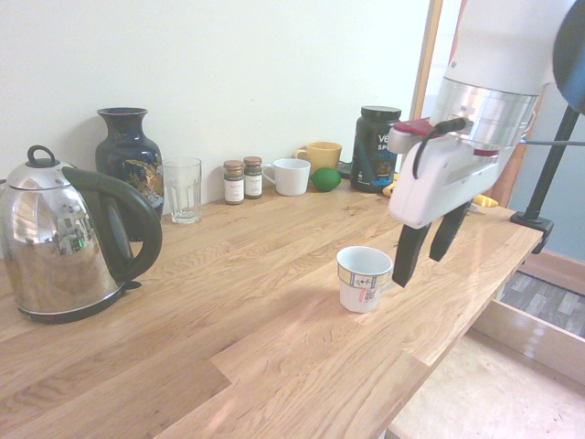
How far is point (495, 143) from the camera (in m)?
0.328
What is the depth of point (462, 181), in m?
0.355
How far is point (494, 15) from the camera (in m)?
0.293
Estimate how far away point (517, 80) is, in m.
0.303
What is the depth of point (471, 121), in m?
0.326
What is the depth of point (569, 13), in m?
0.278
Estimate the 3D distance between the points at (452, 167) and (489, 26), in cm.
11.8
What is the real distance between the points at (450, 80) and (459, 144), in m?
0.070
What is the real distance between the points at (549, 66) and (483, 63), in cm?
5.2
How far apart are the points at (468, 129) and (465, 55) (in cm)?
6.7
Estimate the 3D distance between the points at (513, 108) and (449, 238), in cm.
18.8
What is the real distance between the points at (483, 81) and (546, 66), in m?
0.049
